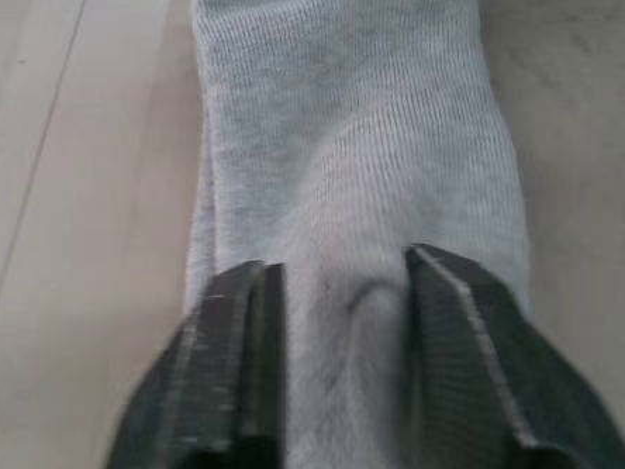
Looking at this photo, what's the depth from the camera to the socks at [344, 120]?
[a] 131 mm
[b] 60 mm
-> a
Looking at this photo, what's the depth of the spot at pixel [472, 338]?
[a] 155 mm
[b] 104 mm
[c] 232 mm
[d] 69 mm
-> d
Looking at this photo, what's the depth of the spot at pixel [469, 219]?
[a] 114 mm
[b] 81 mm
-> a
